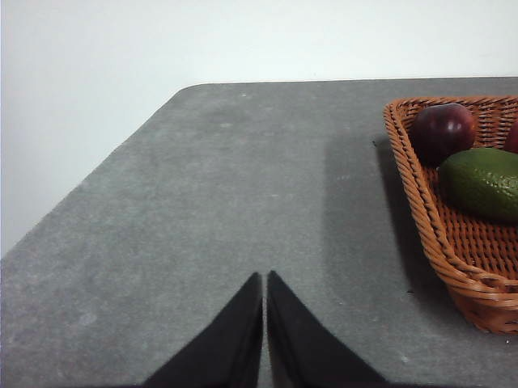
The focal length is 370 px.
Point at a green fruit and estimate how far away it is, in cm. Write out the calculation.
Pixel: (477, 177)
Endpoints: (478, 148), (478, 214)
Size in the image = 214 - 148 = 66 px
Real size ≈ 5.5 cm
Distance from the camera = focal length * real size / size in the image = 370 * 5.5 / 66 = 30.8 cm
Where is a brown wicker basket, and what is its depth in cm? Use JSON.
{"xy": [472, 252], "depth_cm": 27.5}
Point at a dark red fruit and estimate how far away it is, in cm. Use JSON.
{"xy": [443, 128], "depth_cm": 35.4}
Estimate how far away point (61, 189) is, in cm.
87.2
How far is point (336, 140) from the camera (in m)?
0.478
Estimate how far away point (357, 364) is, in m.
0.072
